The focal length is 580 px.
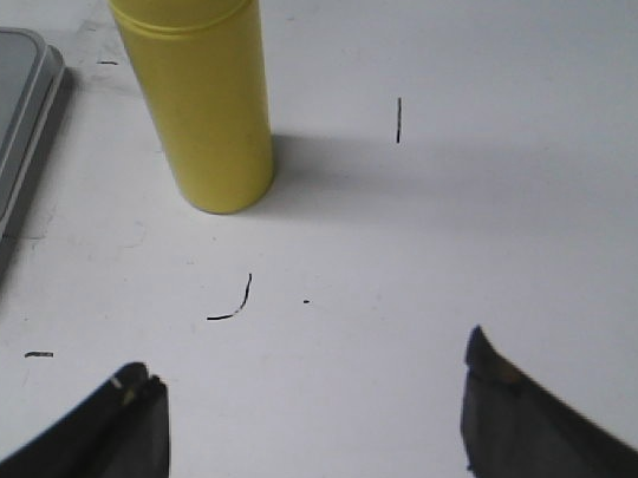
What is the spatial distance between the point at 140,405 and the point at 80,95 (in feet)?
1.175

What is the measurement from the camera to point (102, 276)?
0.341m

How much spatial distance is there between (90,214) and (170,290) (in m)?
0.075

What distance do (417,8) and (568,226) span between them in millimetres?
205

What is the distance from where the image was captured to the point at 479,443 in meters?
0.107

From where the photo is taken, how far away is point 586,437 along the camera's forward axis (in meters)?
0.081

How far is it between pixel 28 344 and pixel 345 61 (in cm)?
28.0

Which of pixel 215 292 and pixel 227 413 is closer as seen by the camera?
pixel 227 413

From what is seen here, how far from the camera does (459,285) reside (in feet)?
1.130

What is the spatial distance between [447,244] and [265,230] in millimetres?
112

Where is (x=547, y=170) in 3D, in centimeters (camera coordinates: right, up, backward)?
(14.8, 4.4, -38.4)

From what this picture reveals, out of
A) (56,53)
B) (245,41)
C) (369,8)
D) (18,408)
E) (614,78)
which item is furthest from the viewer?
(369,8)

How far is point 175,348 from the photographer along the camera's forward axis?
0.322 m

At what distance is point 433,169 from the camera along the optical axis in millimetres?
383

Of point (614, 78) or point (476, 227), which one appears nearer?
point (476, 227)

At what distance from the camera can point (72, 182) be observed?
0.370m

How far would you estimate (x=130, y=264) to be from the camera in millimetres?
345

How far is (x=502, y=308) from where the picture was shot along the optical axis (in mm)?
338

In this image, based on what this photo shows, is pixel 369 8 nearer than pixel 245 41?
No

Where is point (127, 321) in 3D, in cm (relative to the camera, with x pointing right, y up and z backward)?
(-10.9, -4.7, -32.9)

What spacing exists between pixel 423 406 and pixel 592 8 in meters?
0.336

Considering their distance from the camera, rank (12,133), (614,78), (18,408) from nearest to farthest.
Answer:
(18,408) < (12,133) < (614,78)

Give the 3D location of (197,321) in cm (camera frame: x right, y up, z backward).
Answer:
(-6.9, -4.7, -33.0)
